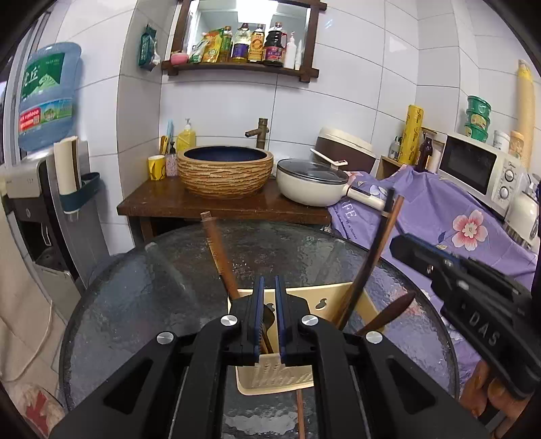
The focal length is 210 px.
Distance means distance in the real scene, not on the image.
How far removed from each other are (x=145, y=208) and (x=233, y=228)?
0.342 meters

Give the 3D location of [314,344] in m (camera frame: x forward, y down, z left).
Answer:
(0.068, 0.044, -0.017)

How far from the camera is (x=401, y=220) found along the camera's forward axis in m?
0.662

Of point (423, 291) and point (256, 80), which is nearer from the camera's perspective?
point (423, 291)

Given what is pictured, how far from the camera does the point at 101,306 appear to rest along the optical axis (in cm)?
27.6

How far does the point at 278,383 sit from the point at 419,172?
1.072 metres

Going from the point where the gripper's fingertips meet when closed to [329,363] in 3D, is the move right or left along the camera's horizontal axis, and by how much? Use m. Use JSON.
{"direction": "right", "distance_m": 0.020}

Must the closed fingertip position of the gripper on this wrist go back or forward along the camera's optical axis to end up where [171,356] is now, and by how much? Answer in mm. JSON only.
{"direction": "back", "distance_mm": 70}

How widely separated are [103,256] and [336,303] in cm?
98.9

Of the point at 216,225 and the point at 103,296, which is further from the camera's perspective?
the point at 216,225

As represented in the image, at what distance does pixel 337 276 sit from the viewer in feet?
1.484

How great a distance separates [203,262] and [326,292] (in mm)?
310

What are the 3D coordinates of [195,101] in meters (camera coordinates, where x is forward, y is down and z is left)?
(0.849, -0.630, 0.374)

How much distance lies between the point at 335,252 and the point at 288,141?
71.1 cm

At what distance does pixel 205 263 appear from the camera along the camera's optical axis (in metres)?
0.438

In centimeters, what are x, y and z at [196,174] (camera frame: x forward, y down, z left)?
(64.4, -17.7, 24.4)

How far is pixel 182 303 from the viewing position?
0.337 m

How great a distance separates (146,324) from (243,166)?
53.1 centimetres

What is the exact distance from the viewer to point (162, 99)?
808 millimetres

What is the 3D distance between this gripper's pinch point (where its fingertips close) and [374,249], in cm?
13.1

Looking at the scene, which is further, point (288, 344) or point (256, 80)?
point (256, 80)

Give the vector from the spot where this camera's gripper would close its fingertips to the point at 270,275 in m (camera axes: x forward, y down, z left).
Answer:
(0.304, 0.067, -0.001)

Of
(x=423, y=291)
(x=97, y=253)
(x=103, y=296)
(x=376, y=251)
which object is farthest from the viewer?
(x=97, y=253)

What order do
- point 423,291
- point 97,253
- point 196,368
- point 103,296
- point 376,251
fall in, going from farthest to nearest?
point 97,253
point 423,291
point 103,296
point 376,251
point 196,368

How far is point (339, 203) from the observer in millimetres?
766

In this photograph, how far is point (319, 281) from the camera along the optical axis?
0.431 meters

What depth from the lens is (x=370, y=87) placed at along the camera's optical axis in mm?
876
